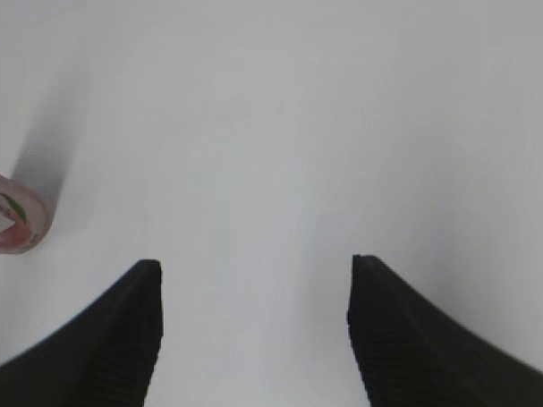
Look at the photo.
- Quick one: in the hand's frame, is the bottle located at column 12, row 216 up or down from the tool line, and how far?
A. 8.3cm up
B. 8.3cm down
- B. 8.3cm down
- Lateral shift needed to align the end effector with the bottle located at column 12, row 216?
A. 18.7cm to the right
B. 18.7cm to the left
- B. 18.7cm to the left
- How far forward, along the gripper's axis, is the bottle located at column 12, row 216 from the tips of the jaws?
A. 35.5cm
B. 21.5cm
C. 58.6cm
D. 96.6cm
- B. 21.5cm
